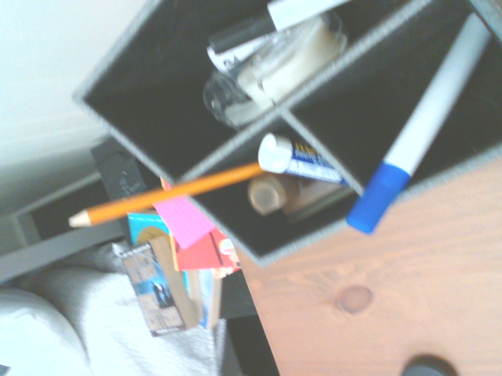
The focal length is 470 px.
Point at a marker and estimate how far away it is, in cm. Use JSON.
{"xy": [427, 129], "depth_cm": 20.9}
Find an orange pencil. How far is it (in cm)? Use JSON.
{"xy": [169, 193], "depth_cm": 23.9}
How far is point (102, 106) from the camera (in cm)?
25.1
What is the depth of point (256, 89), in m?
0.26
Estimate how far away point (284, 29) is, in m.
0.23
